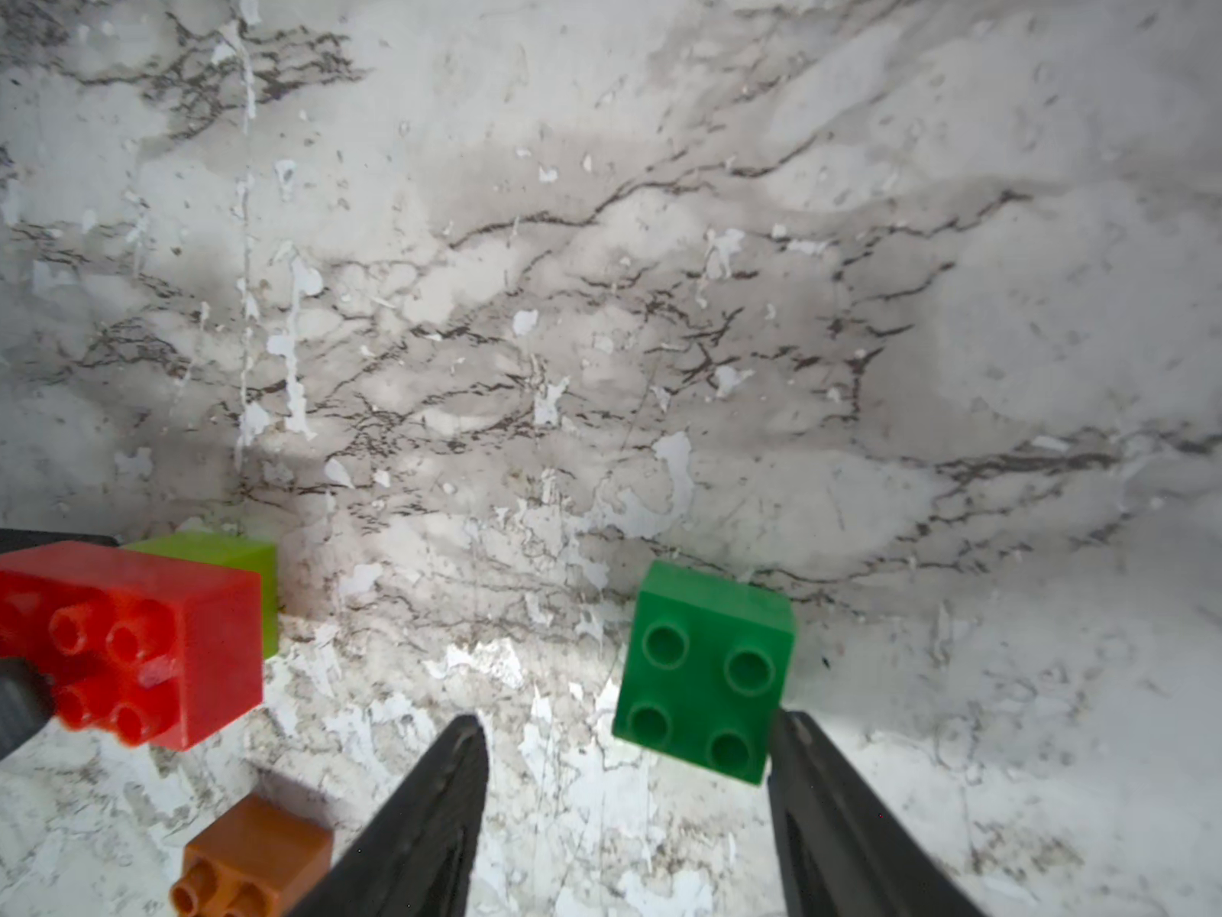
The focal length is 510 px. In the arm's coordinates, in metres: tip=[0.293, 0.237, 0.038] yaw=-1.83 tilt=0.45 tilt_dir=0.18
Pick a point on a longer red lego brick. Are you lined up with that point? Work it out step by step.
Longer red lego brick: at (136, 628)
Going straight down, the gripper lands at: (624, 734)
Offset right in the image ≈ -0.096 m
Offset up in the image ≈ 0.018 m
Image right, in the arm's axes = (cos(yaw), sin(yaw)) = (cos(-1.83), sin(-1.83)) = (-0.256, -0.967)
Image up, in the arm's axes = (-sin(yaw), cos(yaw)) = (0.967, -0.256)
Move = offset right × image right + offset up × image up = -0.096 × (-0.256, -0.967) + 0.018 × (0.967, -0.256) = (0.042, 0.088) m
Goal = tip + move = (0.293, 0.237) + (0.042, 0.088) = (0.335, 0.325) m
Distance to move = √(0.042² + 0.088²) = 0.098 m
Lined up (within 0.02 m)? 0.098 ≥ 0.02, so no
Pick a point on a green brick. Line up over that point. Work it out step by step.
Green brick: at (712, 644)
Going straight down, the gripper lands at: (624, 734)
Offset right in the image ≈ 0.017 m
Offset up in the image ≈ 0.019 m
Image right, in the arm's axes = (cos(yaw), sin(yaw)) = (cos(-1.83), sin(-1.83)) = (-0.256, -0.967)
Image up, in the arm's axes = (-sin(yaw), cos(yaw)) = (0.967, -0.256)
Move = offset right × image right + offset up × image up = 0.017 × (-0.256, -0.967) + 0.019 × (0.967, -0.256) = (0.014, -0.021) m
Goal = tip + move = (0.293, 0.237) + (0.014, -0.021) = (0.307, 0.216) m
Distance to move = √(0.014² + (-0.021)²) = 0.025 m
Lined up before moving (within 0.02 m)? 0.025 ≥ 0.02, so no
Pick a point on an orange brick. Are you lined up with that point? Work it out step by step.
Orange brick: at (258, 857)
Going straight down, the gripper lands at: (624, 734)
Offset right in the image ≈ -0.104 m
Offset up in the image ≈ -0.053 m
Image right, in the arm's axes = (cos(yaw), sin(yaw)) = (cos(-1.83), sin(-1.83)) = (-0.256, -0.967)
Image up, in the arm's axes = (-sin(yaw), cos(yaw)) = (0.967, -0.256)
Move = offset right × image right + offset up × image up = -0.104 × (-0.256, -0.967) + (-0.053) × (0.967, -0.256) = (-0.025, 0.114) m
Goal = tip + move = (0.293, 0.237) + (-0.025, 0.114) = (0.268, 0.351) m
Distance to move = √((-0.025)² + 0.114²) = 0.117 m
Lined up (within 0.02 m)? 0.117 ≥ 0.02, so no
